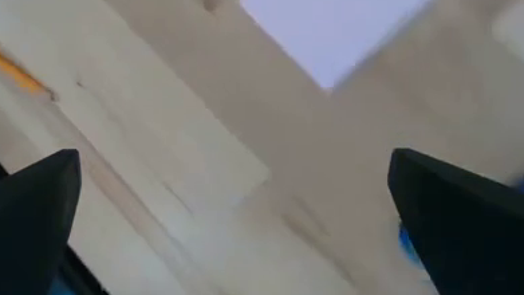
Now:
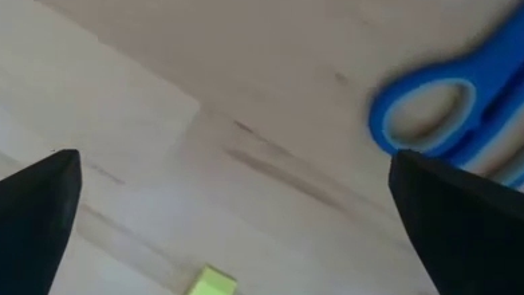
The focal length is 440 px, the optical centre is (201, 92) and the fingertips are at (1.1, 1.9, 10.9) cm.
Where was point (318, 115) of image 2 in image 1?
[360, 212]
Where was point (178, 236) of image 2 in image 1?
[228, 271]
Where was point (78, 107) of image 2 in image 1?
[177, 150]
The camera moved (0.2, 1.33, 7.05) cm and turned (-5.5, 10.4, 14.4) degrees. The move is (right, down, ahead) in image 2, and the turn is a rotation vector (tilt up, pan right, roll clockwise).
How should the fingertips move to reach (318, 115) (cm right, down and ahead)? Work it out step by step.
In image 1: (360, 212)
Lens distortion: small
Without the rotation = (360, 212) rotated by (5.5, -10.4, -14.4) degrees = (291, 133)
Shift in x = 291 - 318 = -27 px
Pixels from centre = 291 - 201 = 90 px
Depth = (focal length * move right - pixels from centre * move ahead) / shift = (440 * 0.2 - 90 * 7.05) / (-27) = (88 - 634.5) / (-27) = -546.5 / (-27) = 20.2 cm
Right of the camera = (x - centre x) * depth / focal length = (318 - 201) * 20.2 / 440 = 5.4 cm
Down from the camera = (y - centre y) * depth / focal length = (115 - 92) * 20.2 / 440 = 1.1 cm
Offset = (right, down, depth) - fingertips = (5.4, 1.1, 20.2) - (1.1, 1.9, 10.9) = (4.3, -0.8, 9.3) cm
Between the fingers? no
